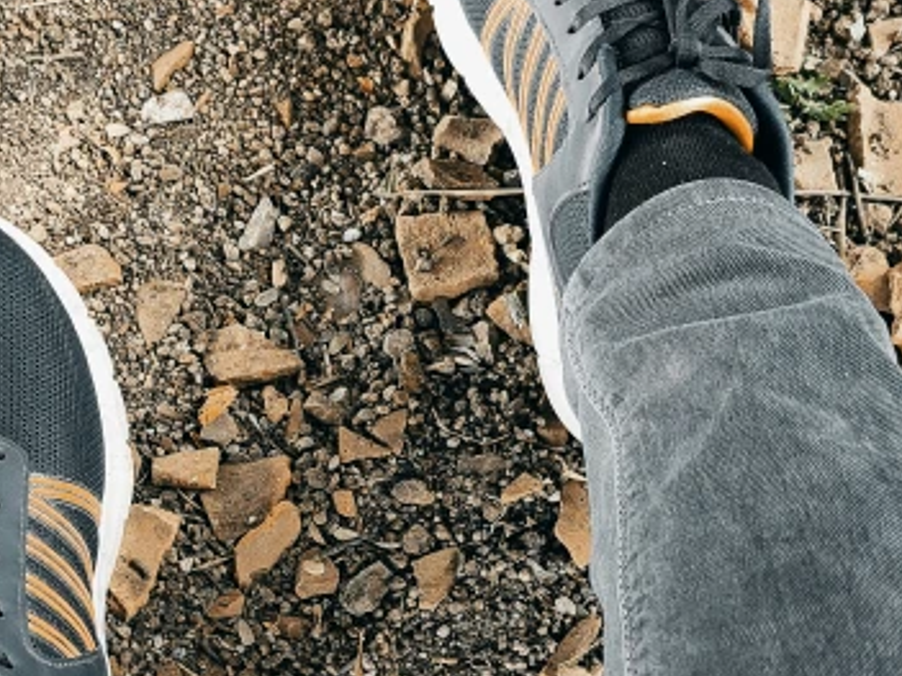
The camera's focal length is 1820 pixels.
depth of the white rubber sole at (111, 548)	71.1cm
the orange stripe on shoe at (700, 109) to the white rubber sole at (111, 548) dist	27.6cm
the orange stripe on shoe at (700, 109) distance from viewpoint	66.4cm
